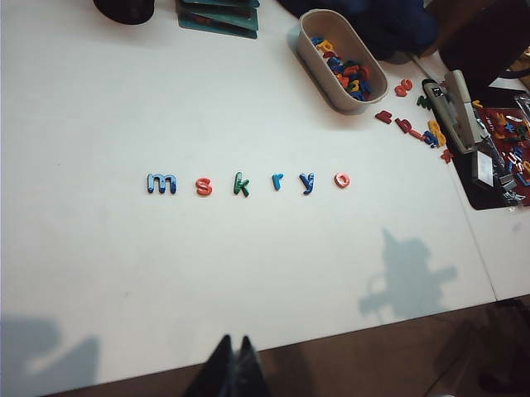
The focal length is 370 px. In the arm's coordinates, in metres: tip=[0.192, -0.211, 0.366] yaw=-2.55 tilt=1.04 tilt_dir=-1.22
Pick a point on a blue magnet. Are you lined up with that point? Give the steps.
Blue magnet: pixel (157, 177)
Where the gripper would land if lowered straight down: (128, 385)
Gap right in the picture ≈ -0.012 m (as if seen from straight overhead; perspective puts the point's pixel right of the landing spot)
Gap up in the picture ≈ 0.231 m
Picture right, in the arm's axes = (cos(yaw), sin(yaw)) = (cos(-2.55), sin(-2.55)) = (-0.830, -0.558)
Picture up, in the arm's axes = (-sin(yaw), cos(yaw)) = (0.558, -0.830)
Move = gap right · picture right + gap up · picture up = -0.012 · (-0.830, -0.558) + 0.231 · (0.558, -0.830) = (0.139, -0.185) m
Target = tip + move = (0.192, -0.211) + (0.139, -0.185) = (0.331, -0.396) m
Distance to move = √(0.139² + (-0.185)²) = 0.231 m
Lined up (within 0.02 m)? 0.231 ≥ 0.02, so no
